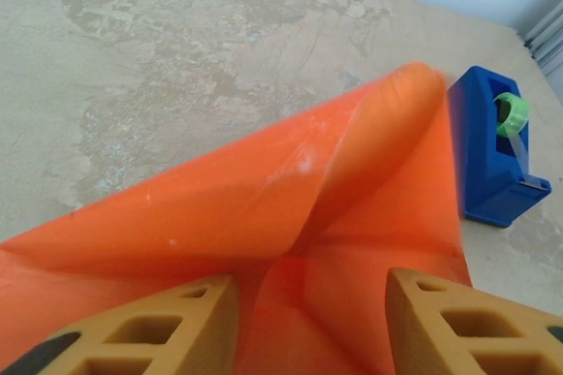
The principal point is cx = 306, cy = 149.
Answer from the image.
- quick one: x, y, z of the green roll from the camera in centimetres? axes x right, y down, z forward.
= (19.9, -3.9, 35.8)
